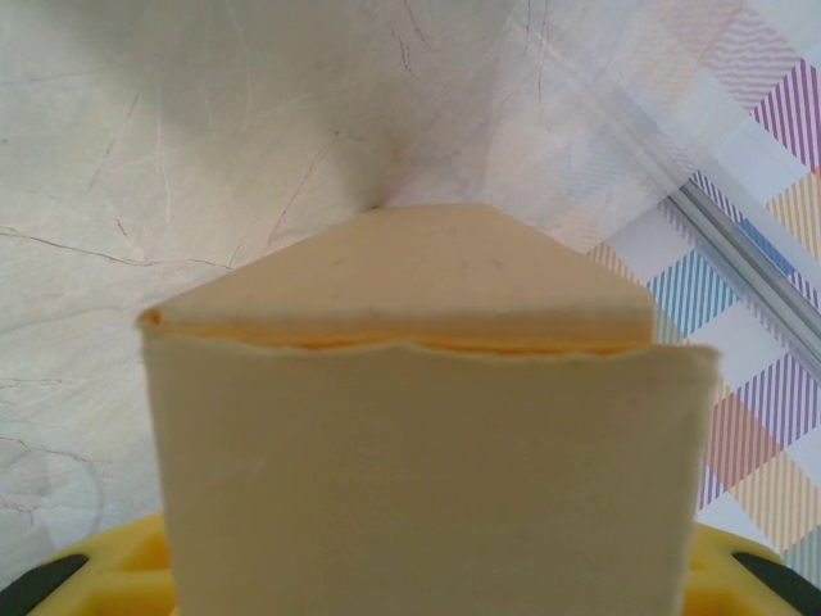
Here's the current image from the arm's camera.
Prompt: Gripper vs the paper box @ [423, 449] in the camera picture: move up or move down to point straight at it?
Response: up

